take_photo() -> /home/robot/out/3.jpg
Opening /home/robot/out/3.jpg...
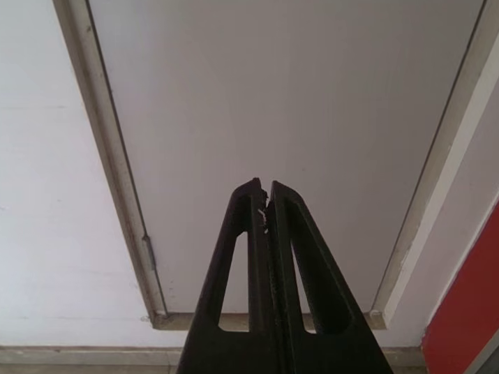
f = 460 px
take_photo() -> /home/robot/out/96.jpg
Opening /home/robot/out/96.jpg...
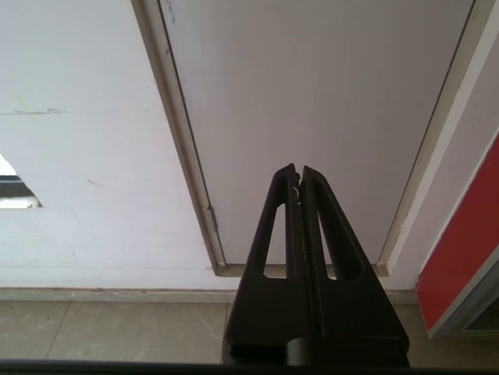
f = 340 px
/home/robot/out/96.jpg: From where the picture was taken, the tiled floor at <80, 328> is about 122.8 cm away.
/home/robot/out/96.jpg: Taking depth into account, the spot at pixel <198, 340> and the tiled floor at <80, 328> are 43.3 cm apart.
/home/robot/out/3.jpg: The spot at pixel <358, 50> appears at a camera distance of 63.7 cm.
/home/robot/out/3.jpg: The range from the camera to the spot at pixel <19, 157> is 71.5 cm.
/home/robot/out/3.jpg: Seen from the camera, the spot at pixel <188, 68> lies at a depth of 65.1 cm.
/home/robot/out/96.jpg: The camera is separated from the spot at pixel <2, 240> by 105.2 cm.
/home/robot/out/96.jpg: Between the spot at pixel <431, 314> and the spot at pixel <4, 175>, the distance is 124.3 cm.
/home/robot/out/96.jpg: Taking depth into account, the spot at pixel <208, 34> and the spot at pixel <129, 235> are 62.3 cm apart.
